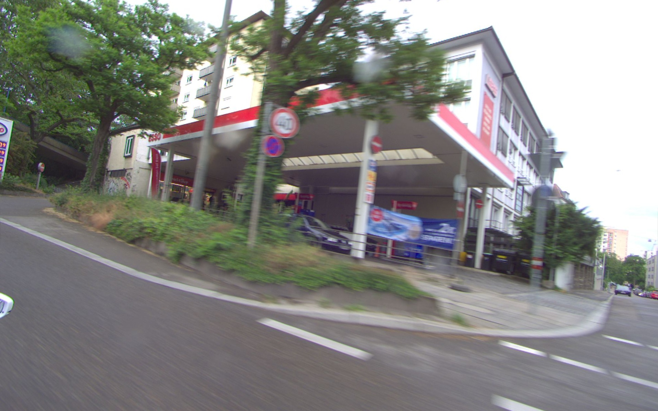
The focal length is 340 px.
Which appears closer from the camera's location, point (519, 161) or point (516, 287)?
point (516, 287)

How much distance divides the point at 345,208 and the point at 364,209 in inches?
744

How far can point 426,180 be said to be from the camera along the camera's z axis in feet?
78.4

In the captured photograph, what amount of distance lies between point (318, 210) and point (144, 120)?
61.6 ft

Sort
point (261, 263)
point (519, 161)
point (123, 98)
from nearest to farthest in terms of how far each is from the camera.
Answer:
1. point (261, 263)
2. point (123, 98)
3. point (519, 161)

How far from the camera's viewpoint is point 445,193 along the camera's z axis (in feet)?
82.0

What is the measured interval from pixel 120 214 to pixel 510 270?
20239 mm

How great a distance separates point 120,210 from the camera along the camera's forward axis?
425 inches

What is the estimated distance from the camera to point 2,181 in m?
21.7

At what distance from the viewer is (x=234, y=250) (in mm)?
6668

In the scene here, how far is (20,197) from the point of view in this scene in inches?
868

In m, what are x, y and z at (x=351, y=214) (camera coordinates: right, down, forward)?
(1.86, -0.04, 30.22)

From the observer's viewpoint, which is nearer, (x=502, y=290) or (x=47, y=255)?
(x=47, y=255)

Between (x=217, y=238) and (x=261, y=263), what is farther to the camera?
(x=217, y=238)

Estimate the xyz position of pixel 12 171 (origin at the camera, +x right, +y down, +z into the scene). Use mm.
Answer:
(-23042, -3019, 24493)

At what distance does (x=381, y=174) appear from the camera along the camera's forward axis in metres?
24.1

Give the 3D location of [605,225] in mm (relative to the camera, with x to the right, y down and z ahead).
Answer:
(14593, 573, 17970)

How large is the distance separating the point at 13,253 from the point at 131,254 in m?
2.15

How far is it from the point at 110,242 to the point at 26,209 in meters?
10.2

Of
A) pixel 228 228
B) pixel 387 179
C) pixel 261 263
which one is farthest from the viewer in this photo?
pixel 387 179

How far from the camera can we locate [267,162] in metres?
7.51

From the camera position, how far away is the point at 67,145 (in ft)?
131

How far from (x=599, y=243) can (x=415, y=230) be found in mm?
14502
